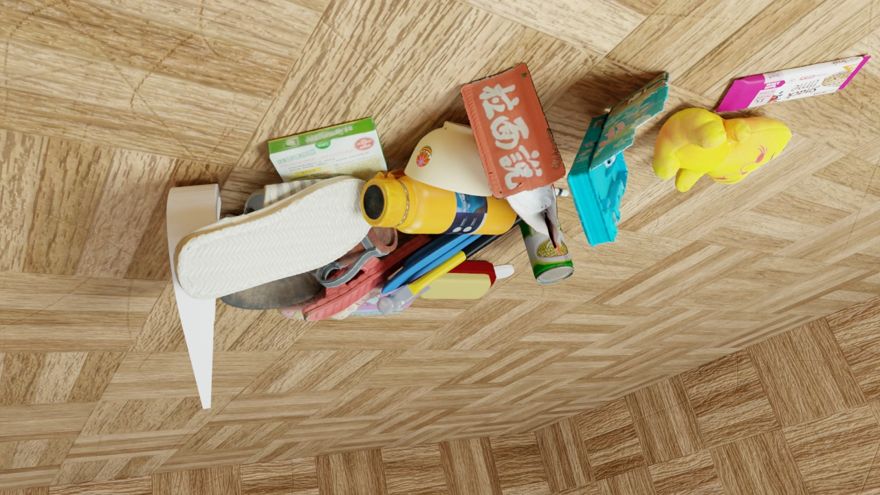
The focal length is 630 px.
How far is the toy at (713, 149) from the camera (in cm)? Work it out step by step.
Edge pixels: (658, 133), (782, 150)
Real size across the view ≈ 18.2 cm
Size in the image = √((782 - 658)² + (150 - 133)²) = 125 px
Depth = focal length × real size / size in the image = 630 × 18.2 / 125 = 91.7 cm
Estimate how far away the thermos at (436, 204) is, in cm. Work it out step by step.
Edge pixels: (362, 192), (514, 223)
Real size across the view ≈ 21.2 cm
Size in the image = √((514 - 362)² + (223 - 192)²) = 155 px
Depth = focal length × real size / size in the image = 630 × 21.2 / 155 = 86.2 cm
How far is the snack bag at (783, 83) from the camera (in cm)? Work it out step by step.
Edge pixels: (716, 111), (869, 56)
Real size across the view ≈ 22.6 cm
Size in the image = √((869 - 716)² + (111 - 56)²) = 163 px
Depth = focal length × real size / size in the image = 630 × 22.6 / 163 = 87.3 cm
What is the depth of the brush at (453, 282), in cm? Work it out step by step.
Edge pixels: (421, 296), (493, 265)
Real size across the view ≈ 15.0 cm
Size in the image = √((493 - 421)² + (296 - 265)²) = 78 px
Depth = focal length × real size / size in the image = 630 × 15.0 / 78 = 121.2 cm
